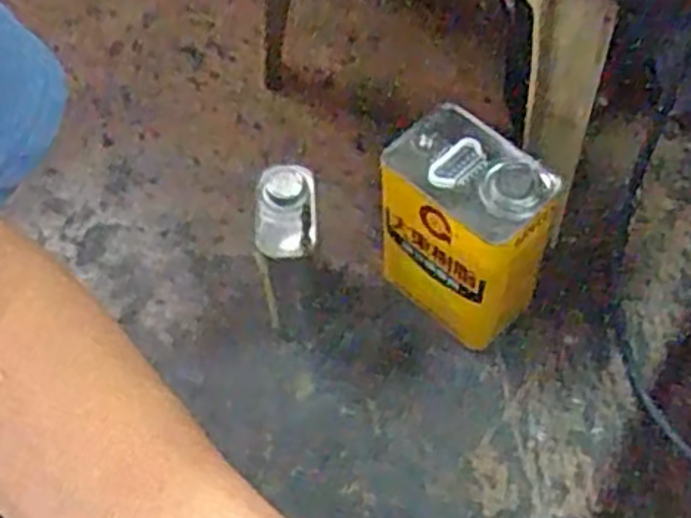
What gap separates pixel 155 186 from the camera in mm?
1167

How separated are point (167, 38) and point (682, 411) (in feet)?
2.935

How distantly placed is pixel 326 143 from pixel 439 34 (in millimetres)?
205

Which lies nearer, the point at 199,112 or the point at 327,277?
the point at 327,277

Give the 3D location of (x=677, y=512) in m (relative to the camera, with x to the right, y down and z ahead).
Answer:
(0.339, 0.260, 0.873)

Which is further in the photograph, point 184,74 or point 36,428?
point 184,74

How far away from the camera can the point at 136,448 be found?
0.957ft

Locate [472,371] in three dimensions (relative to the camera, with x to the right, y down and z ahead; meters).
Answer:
(0.145, 0.129, 0.983)

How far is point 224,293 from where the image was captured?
1061mm

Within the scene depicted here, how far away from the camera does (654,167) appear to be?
3.551 ft

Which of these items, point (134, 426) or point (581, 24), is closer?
point (134, 426)

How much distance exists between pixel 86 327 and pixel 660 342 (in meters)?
0.812

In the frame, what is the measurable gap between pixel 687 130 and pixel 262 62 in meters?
0.582

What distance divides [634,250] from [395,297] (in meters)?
0.307

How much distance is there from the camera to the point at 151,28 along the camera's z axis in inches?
52.29

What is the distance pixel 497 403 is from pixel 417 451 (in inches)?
4.12

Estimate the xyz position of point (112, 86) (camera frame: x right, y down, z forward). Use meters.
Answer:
(-0.334, -0.248, 1.244)

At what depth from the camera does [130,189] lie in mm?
1163

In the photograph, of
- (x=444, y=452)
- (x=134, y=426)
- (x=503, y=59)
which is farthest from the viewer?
(x=503, y=59)

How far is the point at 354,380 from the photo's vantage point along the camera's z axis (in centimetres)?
98.4

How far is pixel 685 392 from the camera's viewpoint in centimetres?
95.5

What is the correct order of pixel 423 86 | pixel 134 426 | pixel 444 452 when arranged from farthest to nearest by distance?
1. pixel 423 86
2. pixel 444 452
3. pixel 134 426

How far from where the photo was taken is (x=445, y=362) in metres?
0.989
